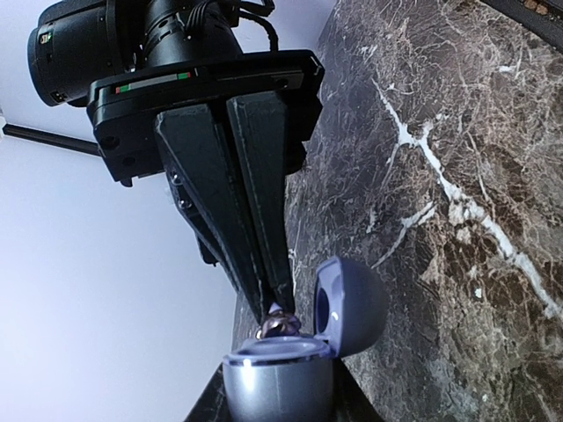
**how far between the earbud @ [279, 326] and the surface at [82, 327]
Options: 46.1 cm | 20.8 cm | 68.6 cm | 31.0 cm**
68.6 cm

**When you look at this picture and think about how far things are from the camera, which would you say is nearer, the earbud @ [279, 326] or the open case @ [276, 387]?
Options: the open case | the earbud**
the open case

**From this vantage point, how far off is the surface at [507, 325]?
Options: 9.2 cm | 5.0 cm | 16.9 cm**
9.2 cm

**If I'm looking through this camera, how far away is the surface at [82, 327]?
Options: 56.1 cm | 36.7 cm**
56.1 cm

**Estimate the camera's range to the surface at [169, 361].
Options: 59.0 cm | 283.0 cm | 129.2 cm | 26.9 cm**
59.0 cm

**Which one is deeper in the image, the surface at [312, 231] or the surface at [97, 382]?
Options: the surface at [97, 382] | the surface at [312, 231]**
the surface at [97, 382]

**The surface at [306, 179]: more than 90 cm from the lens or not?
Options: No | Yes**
No

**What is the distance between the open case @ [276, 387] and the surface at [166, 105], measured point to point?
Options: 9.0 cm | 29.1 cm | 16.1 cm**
9.0 cm

